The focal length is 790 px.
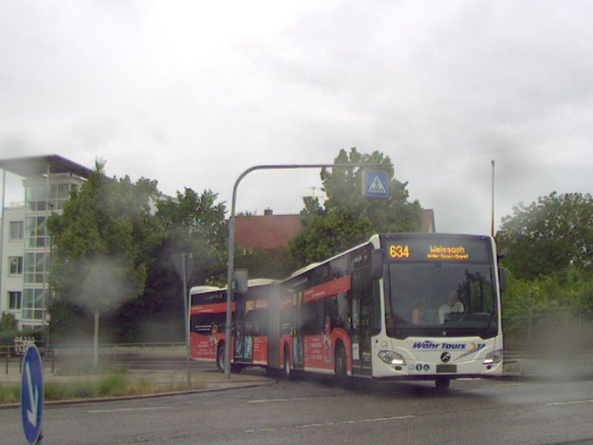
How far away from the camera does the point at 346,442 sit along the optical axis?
8.47 meters

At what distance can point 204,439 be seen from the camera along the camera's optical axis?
8604 mm

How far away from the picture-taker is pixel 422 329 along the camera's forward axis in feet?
49.1

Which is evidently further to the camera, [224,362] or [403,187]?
[403,187]

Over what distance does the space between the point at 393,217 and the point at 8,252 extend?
44.0 m

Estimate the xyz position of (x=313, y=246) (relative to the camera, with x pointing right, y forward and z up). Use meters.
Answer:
(0.89, 43.88, -1.29)

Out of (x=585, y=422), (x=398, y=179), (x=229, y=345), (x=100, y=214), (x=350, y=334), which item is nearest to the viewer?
(x=585, y=422)

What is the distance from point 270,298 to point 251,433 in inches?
607

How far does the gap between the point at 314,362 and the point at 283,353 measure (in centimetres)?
409

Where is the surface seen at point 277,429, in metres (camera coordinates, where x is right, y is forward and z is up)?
(-0.25, 9.54, -2.45)

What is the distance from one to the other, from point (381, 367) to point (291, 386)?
70.9 inches

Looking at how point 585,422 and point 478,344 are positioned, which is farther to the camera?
point 478,344

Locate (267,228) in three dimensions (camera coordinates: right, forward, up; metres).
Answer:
(-2.66, 71.20, -0.60)

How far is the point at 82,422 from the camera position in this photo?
1005 centimetres

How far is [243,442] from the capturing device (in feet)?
27.8

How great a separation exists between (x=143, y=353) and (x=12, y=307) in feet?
95.7

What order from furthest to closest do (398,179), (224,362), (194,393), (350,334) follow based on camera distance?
(398,179) > (224,362) > (350,334) > (194,393)

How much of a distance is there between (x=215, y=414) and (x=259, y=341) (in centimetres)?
1430

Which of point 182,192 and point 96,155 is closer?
point 96,155

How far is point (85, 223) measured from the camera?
28648mm

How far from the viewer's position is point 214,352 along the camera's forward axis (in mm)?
28120

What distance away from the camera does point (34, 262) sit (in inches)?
2870

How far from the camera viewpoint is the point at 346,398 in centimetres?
1345
